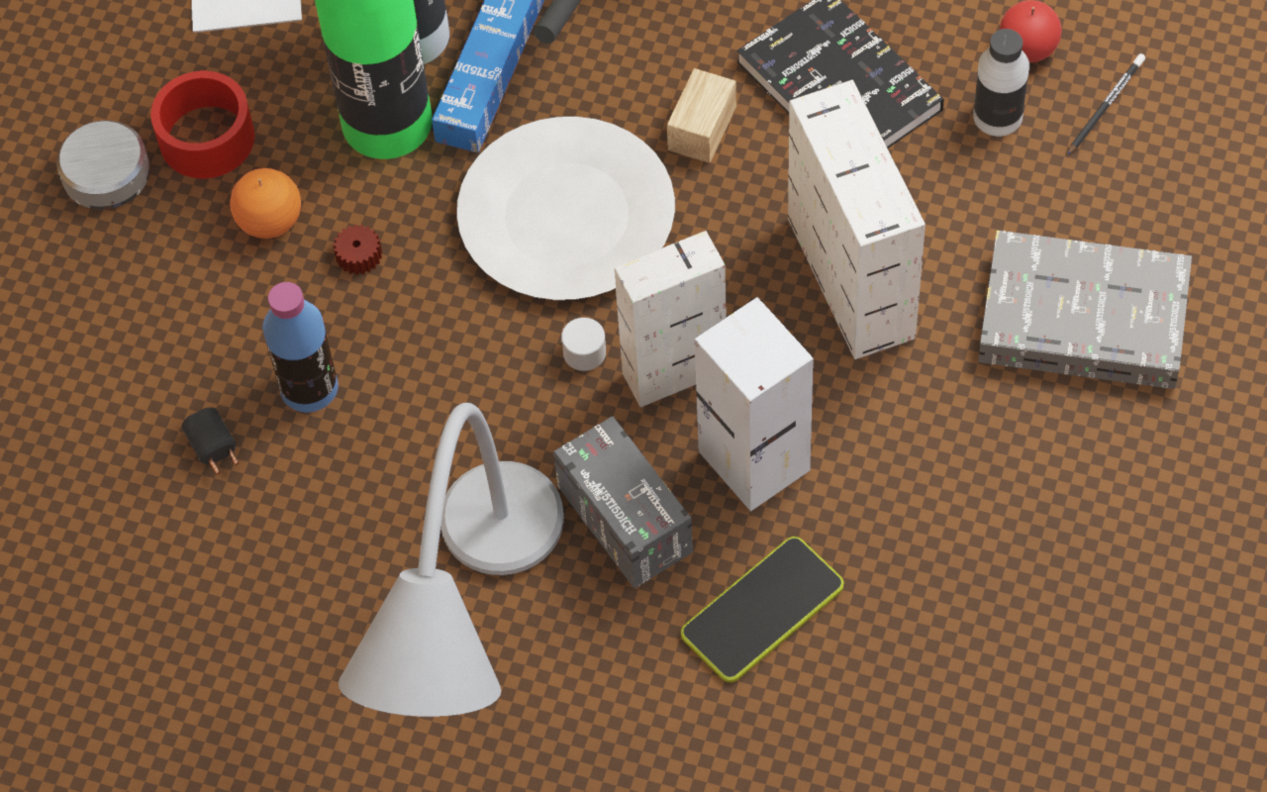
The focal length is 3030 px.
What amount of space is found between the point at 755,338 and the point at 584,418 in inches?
10.15

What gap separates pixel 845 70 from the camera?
9.600ft

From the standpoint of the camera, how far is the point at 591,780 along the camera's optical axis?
259.4cm

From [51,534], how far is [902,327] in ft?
2.600

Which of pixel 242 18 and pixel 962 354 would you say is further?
pixel 242 18

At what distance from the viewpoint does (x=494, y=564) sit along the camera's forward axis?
8.793ft

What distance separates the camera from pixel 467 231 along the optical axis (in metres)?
2.855

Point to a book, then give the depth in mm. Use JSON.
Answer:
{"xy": [836, 56], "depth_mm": 2934}

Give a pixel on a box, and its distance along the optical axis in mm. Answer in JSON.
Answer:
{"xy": [753, 403], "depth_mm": 2549}

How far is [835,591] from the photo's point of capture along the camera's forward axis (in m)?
2.665

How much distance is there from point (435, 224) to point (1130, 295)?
656mm

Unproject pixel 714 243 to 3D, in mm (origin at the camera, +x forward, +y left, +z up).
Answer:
(2858, -76, 144)

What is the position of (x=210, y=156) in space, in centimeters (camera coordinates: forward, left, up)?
(288.6, 40.3, 22.7)

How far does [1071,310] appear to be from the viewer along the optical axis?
2.767m

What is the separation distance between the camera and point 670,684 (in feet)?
8.646

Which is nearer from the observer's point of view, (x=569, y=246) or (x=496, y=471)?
(x=496, y=471)

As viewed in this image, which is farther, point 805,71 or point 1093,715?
point 805,71

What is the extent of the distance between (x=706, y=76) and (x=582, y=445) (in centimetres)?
42.9

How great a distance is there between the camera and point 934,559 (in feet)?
8.810
